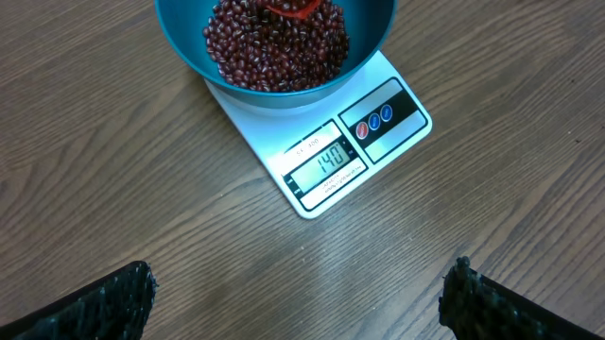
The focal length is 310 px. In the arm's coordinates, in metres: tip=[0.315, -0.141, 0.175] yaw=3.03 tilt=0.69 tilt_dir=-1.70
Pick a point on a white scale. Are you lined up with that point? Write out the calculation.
White scale: at (324, 144)
Spot straight below the gripper: (299, 256)
Error right in the image ≈ 0.021 m
Error up in the image ≈ 0.096 m
Image right, in the arm's axes = (cos(yaw), sin(yaw)) = (cos(3.03), sin(3.03)) = (-0.994, 0.111)
Image up, in the arm's axes = (-sin(yaw), cos(yaw)) = (-0.111, -0.994)
Move = error right * image right + error up * image up = 0.021 * (-0.994, 0.111) + 0.096 * (-0.111, -0.994) = (-0.032, -0.093) m
Goal = tip + move = (0.315, -0.141) + (-0.032, -0.093) = (0.283, -0.234) m
Distance to move = sqrt((-0.032)^2 + (-0.093)^2) = 0.098 m
Lined up (within 0.02 m)? 0.098 >= 0.02, so no
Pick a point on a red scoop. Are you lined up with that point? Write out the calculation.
Red scoop: at (305, 13)
Spot straight below the gripper: (299, 256)
Error right in the image ≈ 0.002 m
Error up in the image ≈ 0.189 m
Image right, in the arm's axes = (cos(yaw), sin(yaw)) = (cos(3.03), sin(3.03)) = (-0.994, 0.111)
Image up, in the arm's axes = (-sin(yaw), cos(yaw)) = (-0.111, -0.994)
Move = error right * image right + error up * image up = 0.002 * (-0.994, 0.111) + 0.189 * (-0.111, -0.994) = (-0.023, -0.188) m
Goal = tip + move = (0.315, -0.141) + (-0.023, -0.188) = (0.292, -0.329) m
Distance to move = sqrt((-0.023)^2 + (-0.188)^2) = 0.189 m
Lined up (within 0.02 m)? 0.189 >= 0.02, so no
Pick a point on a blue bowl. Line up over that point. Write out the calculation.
Blue bowl: at (183, 14)
Spot straight below the gripper: (299, 256)
Error right in the image ≈ -0.092 m
Error up in the image ≈ 0.181 m
Image right, in the arm's axes = (cos(yaw), sin(yaw)) = (cos(3.03), sin(3.03)) = (-0.994, 0.111)
Image up, in the arm's axes = (-sin(yaw), cos(yaw)) = (-0.111, -0.994)
Move = error right * image right + error up * image up = -0.092 * (-0.994, 0.111) + 0.181 * (-0.111, -0.994) = (0.071, -0.190) m
Goal = tip + move = (0.315, -0.141) + (0.071, -0.190) = (0.386, -0.331) m
Distance to move = sqrt(0.071^2 + (-0.190)^2) = 0.203 m
Already lined up (within 0.02 m)? 0.203 >= 0.02, so no
